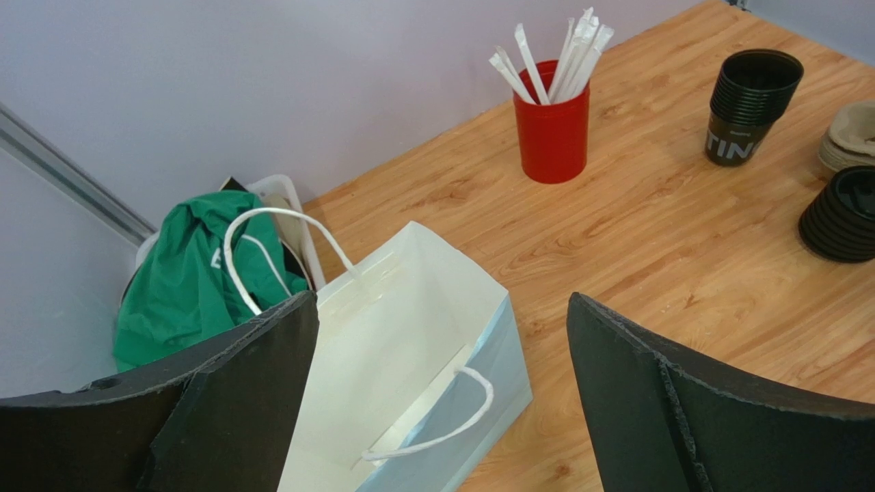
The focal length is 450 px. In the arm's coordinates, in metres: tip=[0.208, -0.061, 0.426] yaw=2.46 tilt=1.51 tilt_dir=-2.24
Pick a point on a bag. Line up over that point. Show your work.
Bag: at (418, 393)
Going straight down, the gripper lands at: (533, 491)
Offset right in the picture ≈ -0.127 m
Offset up in the picture ≈ 0.106 m
Picture right, in the arm's axes = (cos(yaw), sin(yaw)) = (cos(2.46), sin(2.46)) = (-0.777, 0.630)
Picture up, in the arm's axes = (-sin(yaw), cos(yaw)) = (-0.630, -0.777)
Move = offset right × picture right + offset up × picture up = -0.127 × (-0.777, 0.630) + 0.106 × (-0.630, -0.777) = (0.032, -0.162) m
Goal = tip + move = (0.208, -0.061) + (0.032, -0.162) = (0.240, -0.223) m
Distance to move = √(0.032² + (-0.162)²) = 0.165 m
Lined up to begin with (within 0.02 m)? 0.165 ≥ 0.02, so no
